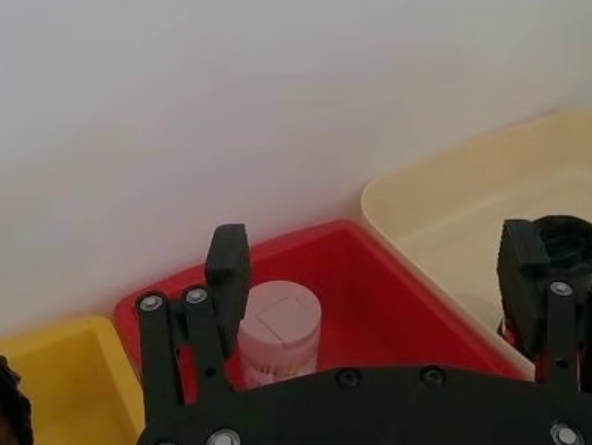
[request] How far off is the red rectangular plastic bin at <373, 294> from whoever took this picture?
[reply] about 437 mm
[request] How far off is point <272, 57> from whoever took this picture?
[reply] about 364 mm
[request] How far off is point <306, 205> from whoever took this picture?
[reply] about 459 mm
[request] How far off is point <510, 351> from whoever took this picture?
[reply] about 353 mm
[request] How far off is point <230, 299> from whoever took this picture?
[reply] about 158 mm
